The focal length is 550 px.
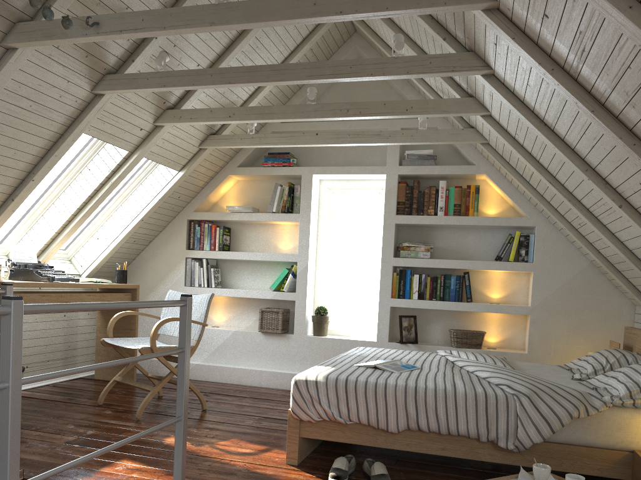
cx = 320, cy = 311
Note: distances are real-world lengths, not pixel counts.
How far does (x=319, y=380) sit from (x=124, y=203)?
106 inches

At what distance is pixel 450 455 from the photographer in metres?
2.48

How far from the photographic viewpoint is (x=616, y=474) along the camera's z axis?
7.54 feet

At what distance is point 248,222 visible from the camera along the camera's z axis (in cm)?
478

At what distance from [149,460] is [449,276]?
8.63ft

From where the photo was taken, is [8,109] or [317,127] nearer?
[8,109]

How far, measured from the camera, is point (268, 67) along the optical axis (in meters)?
2.73

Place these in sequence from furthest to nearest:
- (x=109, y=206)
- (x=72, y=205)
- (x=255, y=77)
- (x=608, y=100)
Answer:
(x=109, y=206) → (x=72, y=205) → (x=255, y=77) → (x=608, y=100)

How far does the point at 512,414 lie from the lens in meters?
2.33

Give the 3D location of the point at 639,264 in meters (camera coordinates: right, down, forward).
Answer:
(1.67, -0.25, 2.89)

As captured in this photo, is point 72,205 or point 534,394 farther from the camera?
point 72,205

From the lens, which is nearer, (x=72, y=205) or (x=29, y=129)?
(x=29, y=129)

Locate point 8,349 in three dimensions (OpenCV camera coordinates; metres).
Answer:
(-0.70, 0.09, 1.23)

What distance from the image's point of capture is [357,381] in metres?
2.55

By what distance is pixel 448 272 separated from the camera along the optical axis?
4.41 metres

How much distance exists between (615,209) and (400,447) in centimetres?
143

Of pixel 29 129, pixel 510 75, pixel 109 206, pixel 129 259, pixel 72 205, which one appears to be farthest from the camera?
pixel 129 259

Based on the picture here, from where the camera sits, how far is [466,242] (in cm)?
437

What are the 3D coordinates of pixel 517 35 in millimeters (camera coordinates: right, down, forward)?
(679, -952, 1899)

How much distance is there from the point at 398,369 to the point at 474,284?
1.82 m

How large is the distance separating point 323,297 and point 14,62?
287 cm

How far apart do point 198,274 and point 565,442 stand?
336 cm

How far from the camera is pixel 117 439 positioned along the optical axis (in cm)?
295
